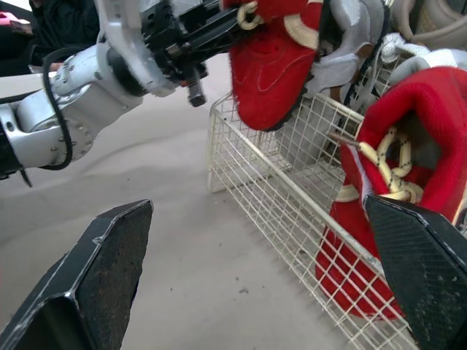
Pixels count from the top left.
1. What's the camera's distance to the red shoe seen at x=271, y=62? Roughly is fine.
Its depth is about 8 in.
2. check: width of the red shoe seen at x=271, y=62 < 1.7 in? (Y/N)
N
